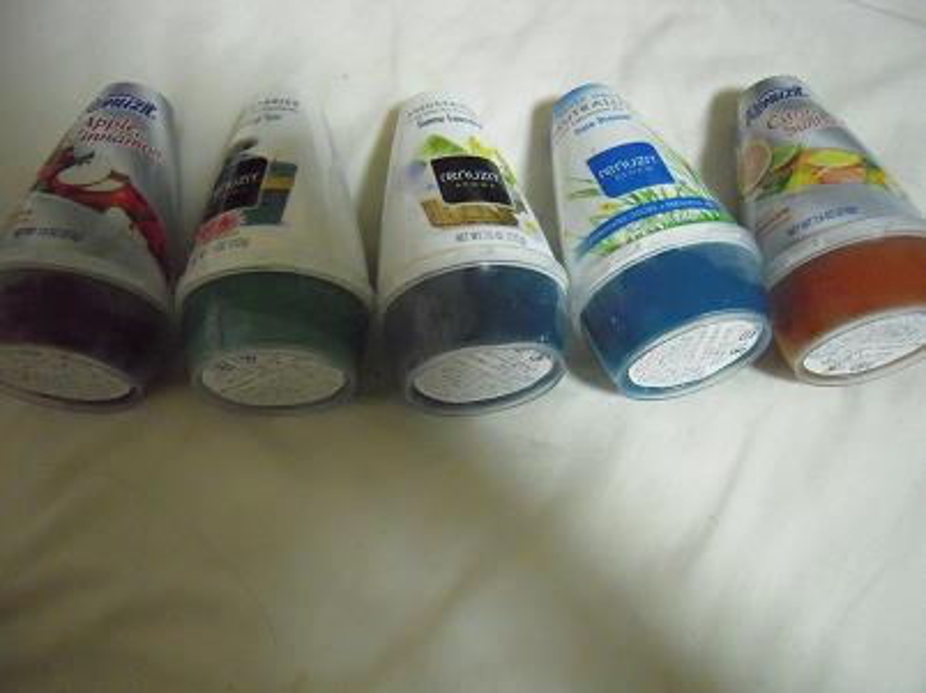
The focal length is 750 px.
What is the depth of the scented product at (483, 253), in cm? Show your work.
Opposite edges: (457, 97), (457, 413)
Actual size ≈ 13.3 cm
Apparent size = 413 - 97 = 316 px
Depth = focal length × actual size / apparent size = 750 × 13.3 / 316 = 31.6 cm
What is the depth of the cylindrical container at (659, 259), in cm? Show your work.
Opposite edges: (603, 84), (655, 398)
Actual size ≈ 13.6 cm
Apparent size = √((655 - 603)² + (398 - 84)²) = 318 px
Depth = focal length × actual size / apparent size = 750 × 13.6 / 318 = 32.1 cm
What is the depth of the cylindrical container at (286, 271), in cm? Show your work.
Opposite edges: (253, 103), (313, 406)
Actual size ≈ 12.9 cm
Apparent size = √((313 - 253)² + (406 - 103)²) = 309 px
Depth = focal length × actual size / apparent size = 750 × 12.9 / 309 = 31.3 cm
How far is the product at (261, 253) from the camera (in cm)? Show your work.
Opposite edges: (257, 100), (314, 406)
Actual size ≈ 13.0 cm
Apparent size = √((314 - 257)² + (406 - 100)²) = 311 px
Depth = focal length × actual size / apparent size = 750 × 13.0 / 311 = 31.4 cm
